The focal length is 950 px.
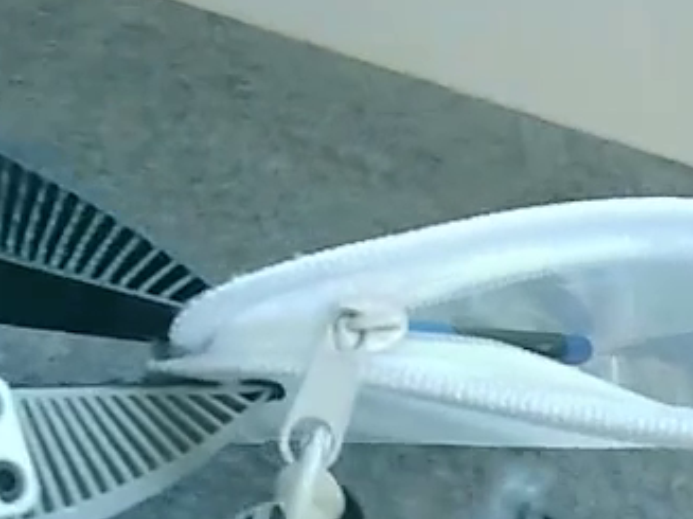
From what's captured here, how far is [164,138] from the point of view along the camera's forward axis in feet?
1.523

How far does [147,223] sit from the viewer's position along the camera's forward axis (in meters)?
0.414

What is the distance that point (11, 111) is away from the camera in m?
0.464

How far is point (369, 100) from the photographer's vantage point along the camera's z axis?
1.695ft

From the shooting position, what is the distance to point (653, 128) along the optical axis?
52.4 cm

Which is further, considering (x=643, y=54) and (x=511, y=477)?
(x=643, y=54)

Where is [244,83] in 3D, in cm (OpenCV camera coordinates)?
(-5.3, -9.1, 51.2)

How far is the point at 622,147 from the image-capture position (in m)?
0.514

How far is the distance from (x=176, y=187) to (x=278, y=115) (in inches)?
3.20

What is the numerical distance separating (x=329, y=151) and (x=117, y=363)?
0.571 feet

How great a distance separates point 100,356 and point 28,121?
16.1 cm

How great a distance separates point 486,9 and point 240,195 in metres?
0.176

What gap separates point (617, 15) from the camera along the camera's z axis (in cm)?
49.7

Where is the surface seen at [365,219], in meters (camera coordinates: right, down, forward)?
(0.009, -0.018, 0.437)

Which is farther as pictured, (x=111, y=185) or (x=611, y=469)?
(x=111, y=185)

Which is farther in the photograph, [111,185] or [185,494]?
[111,185]

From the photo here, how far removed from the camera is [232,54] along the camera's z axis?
1.750 ft
